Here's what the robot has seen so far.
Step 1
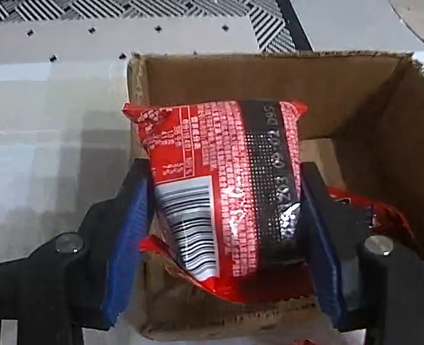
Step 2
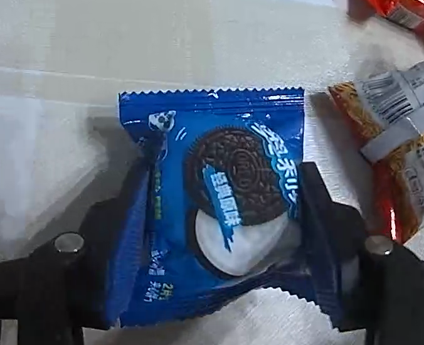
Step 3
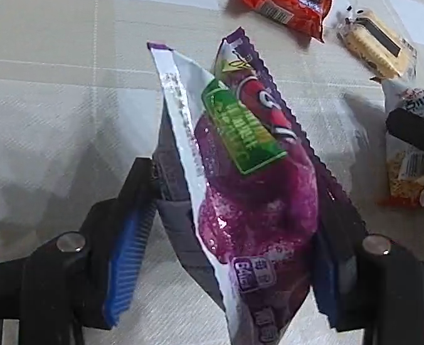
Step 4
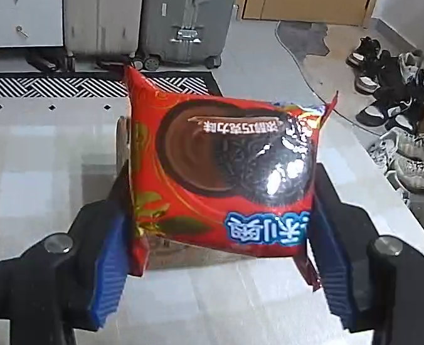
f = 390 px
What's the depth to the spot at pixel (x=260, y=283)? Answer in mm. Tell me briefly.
It's 478 millimeters away.
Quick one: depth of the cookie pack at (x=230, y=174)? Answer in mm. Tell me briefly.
I'd say 110 millimeters.
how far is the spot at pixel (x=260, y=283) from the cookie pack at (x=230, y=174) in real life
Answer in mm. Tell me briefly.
The distance is about 398 millimeters.
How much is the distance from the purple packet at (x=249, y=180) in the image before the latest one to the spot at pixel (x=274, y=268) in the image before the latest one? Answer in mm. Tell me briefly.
Estimated: 24 millimeters.
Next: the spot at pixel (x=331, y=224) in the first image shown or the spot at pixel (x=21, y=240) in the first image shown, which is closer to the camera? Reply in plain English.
The spot at pixel (x=331, y=224) in the first image shown, by the look of it.
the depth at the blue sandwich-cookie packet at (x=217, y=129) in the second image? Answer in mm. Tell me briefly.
It's 115 millimeters away.
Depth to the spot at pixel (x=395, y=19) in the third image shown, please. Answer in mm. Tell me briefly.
341 millimeters.
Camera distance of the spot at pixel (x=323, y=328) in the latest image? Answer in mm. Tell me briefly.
438 millimeters.
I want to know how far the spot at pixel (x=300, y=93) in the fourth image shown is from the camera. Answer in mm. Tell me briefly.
It's 1898 millimeters away.
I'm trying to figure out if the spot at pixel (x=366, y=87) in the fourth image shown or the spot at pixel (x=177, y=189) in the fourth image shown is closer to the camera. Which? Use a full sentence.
The spot at pixel (x=177, y=189) in the fourth image shown is nearer.
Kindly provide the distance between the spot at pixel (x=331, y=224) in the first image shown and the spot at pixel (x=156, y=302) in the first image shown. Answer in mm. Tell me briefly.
Straight line: 199 millimeters.
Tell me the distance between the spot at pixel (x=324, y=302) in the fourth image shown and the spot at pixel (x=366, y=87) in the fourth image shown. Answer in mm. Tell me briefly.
It comes to 1818 millimeters.
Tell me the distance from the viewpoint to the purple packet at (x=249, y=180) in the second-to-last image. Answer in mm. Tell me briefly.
Around 100 millimeters.
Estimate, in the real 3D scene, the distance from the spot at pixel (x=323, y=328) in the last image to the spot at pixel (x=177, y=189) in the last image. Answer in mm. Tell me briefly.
406 millimeters or so.
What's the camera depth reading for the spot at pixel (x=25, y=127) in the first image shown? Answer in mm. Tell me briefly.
I'd estimate 329 millimeters.
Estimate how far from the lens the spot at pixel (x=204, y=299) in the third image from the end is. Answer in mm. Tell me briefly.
103 millimeters from the camera.
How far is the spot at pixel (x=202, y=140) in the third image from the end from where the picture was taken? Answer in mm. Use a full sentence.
The camera is 114 millimeters from the spot at pixel (x=202, y=140) in the third image from the end.
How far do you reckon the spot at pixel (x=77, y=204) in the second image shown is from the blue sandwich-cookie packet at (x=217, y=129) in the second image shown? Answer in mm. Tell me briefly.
The distance is about 58 millimeters.
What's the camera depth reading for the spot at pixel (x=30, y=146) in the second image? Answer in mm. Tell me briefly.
That's 133 millimeters.
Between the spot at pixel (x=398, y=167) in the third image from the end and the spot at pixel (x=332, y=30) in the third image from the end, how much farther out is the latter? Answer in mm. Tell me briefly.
My estimate is 41 millimeters.
